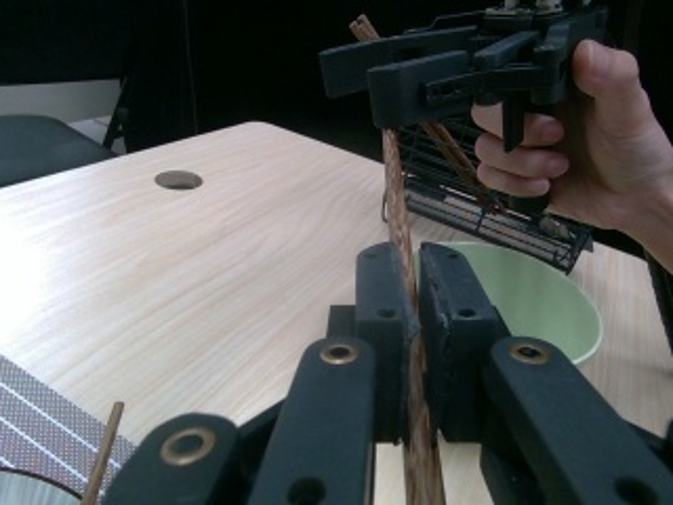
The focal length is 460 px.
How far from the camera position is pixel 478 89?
17.4cm

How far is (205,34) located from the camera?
1.45 metres

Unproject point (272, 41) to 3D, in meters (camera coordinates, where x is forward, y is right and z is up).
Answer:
(1.326, -0.184, 0.611)

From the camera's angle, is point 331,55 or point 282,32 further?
point 282,32

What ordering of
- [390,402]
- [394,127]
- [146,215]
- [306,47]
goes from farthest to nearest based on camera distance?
[306,47] → [146,215] → [394,127] → [390,402]

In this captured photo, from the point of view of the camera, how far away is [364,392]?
6.3 centimetres

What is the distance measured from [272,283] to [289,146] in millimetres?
328

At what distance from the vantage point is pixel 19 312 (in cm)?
31.1

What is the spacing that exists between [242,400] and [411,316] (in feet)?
0.72

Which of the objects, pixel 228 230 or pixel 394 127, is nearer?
pixel 394 127

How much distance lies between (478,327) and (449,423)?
1.8cm

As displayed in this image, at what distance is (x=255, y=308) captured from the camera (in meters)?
0.35

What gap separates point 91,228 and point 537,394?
421mm

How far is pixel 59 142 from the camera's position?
3.500 ft

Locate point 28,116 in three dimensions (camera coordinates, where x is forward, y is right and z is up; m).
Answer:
(1.151, -0.750, 0.331)

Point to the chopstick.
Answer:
(400, 211)

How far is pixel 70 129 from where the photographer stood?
1.14m

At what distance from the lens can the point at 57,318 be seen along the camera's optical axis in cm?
31.1
